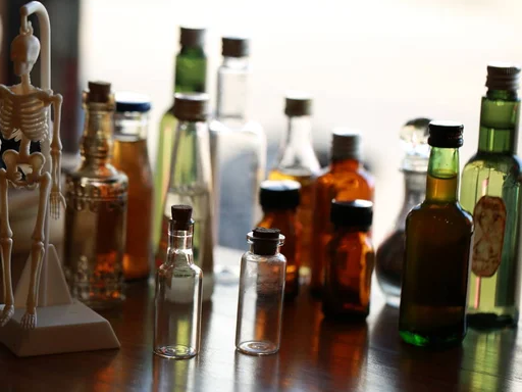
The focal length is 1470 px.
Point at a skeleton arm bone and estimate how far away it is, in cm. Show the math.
Position in the image: (56, 158)
Edge pixels: (56, 94), (56, 217)
Apparent size = 217 - 94 = 123 px
True size ≈ 6.0 cm
Distance from the camera = focal length · true size / apparent size = 1470 · 6.0 / 123 = 71.7 cm
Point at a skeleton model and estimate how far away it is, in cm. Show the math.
Position in the image: (37, 167)
Edge pixels: (21, 324), (31, 2)
Apparent size = √((31 - 21)² + (324 - 2)²) = 322 px
True size ≈ 15.5 cm
Distance from the camera = focal length · true size / apparent size = 1470 · 15.5 / 322 = 70.8 cm
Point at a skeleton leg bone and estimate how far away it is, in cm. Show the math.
Position in the image: (37, 254)
Edge pixels: (29, 328), (47, 173)
Apparent size = √((47 - 29)² + (328 - 173)²) = 156 px
True size ≈ 7.6 cm
Distance from the camera = focal length · true size / apparent size = 1470 · 7.6 / 156 = 71.6 cm
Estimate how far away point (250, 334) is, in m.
0.75
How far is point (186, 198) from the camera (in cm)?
81.3
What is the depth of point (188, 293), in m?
0.73
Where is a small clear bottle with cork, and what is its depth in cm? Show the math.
Position in the image: (96, 208)
Edge pixels: (94, 306), (98, 82)
Apparent size = √((98 - 94)² + (306 - 82)²) = 224 px
True size ≈ 12.1 cm
Distance from the camera = focal length · true size / apparent size = 1470 · 12.1 / 224 = 79.4 cm
